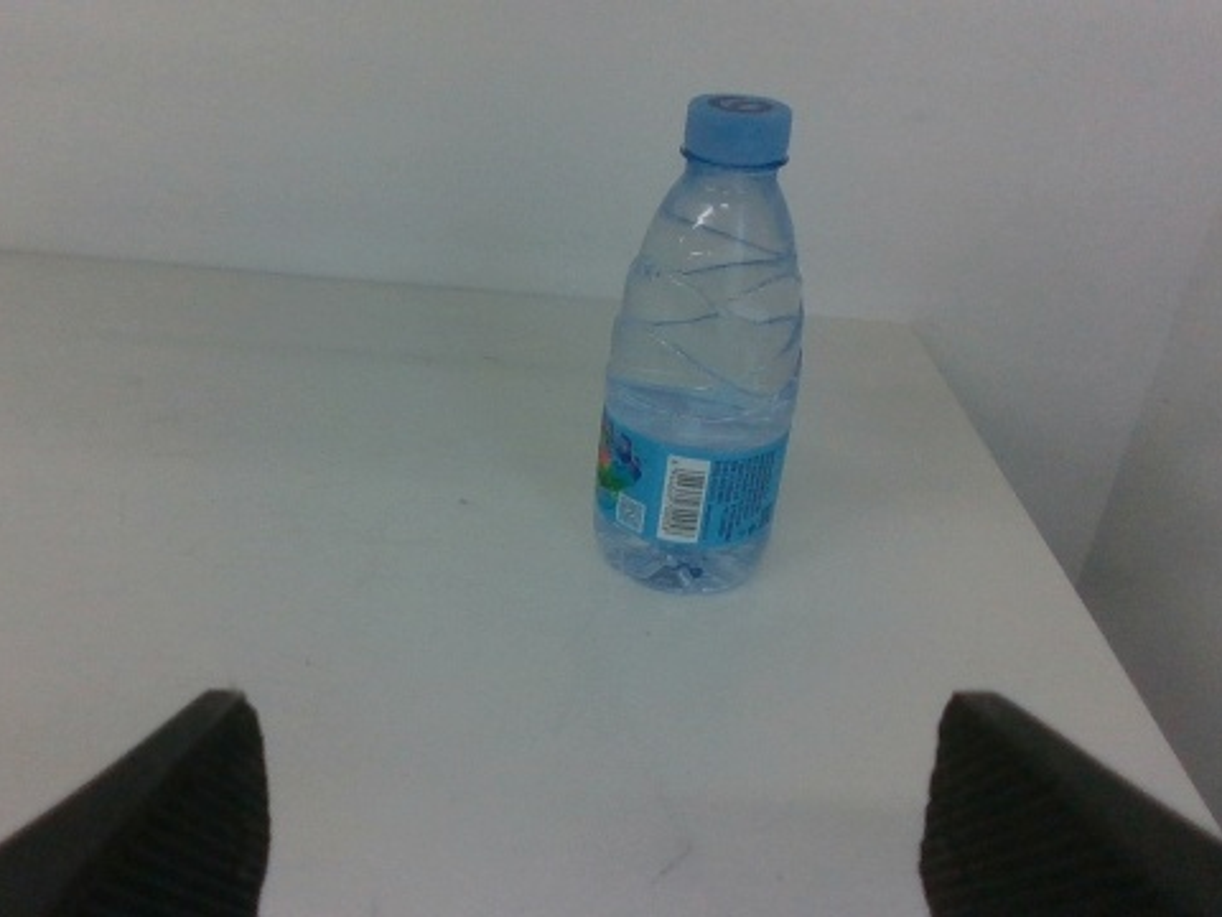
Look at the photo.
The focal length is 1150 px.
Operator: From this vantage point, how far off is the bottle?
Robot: 14.4 in
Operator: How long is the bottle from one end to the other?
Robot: 6.6 in
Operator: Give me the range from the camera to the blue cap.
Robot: 13.7 in
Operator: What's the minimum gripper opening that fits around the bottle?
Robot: 2.5 in
